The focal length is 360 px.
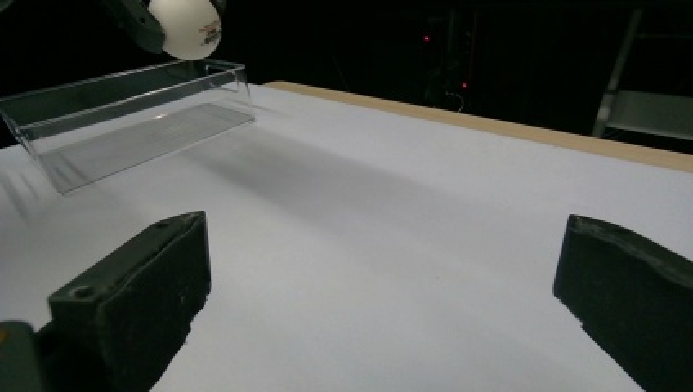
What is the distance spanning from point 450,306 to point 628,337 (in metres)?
0.149

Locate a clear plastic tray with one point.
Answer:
(123,123)

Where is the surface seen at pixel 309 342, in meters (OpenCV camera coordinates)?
(-0.021, 0.084, 0.203)

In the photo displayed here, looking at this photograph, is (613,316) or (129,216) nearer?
(613,316)

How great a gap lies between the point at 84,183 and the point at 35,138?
0.063 meters

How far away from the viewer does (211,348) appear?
204 millimetres

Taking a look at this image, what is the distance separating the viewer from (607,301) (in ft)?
0.251

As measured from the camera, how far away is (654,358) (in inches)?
2.64

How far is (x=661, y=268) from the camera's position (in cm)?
6.6

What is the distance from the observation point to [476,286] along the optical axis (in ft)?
0.746

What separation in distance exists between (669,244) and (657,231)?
0.015 metres

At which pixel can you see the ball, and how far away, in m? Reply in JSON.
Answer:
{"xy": [188, 26], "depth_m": 0.198}

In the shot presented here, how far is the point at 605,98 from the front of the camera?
138.7cm

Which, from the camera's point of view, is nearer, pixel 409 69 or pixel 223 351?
pixel 223 351

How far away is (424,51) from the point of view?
1.530 metres

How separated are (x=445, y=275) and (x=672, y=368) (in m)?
0.176

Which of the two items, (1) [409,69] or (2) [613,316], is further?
(1) [409,69]

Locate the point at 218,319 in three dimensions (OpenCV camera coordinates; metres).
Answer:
(-0.080, 0.078, 0.222)

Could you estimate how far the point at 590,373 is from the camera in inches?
6.89
